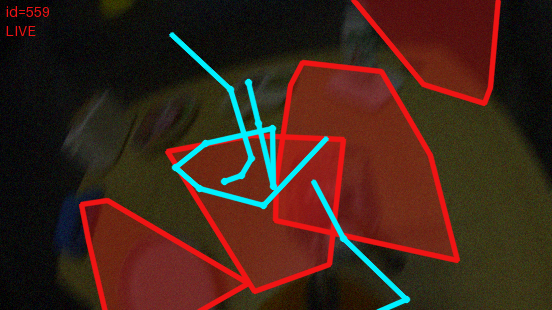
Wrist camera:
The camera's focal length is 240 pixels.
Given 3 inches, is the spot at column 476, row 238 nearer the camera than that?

No

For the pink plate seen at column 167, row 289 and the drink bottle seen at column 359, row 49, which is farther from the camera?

The drink bottle

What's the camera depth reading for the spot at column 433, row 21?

~17.3 inches

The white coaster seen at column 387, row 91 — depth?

~14.8 inches

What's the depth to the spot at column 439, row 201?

~8.7 inches

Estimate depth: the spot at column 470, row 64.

~19.2 inches

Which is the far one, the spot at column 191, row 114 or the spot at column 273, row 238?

The spot at column 191, row 114

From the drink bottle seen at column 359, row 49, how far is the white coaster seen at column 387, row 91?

~4.1 inches

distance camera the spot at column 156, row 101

~28.7 inches

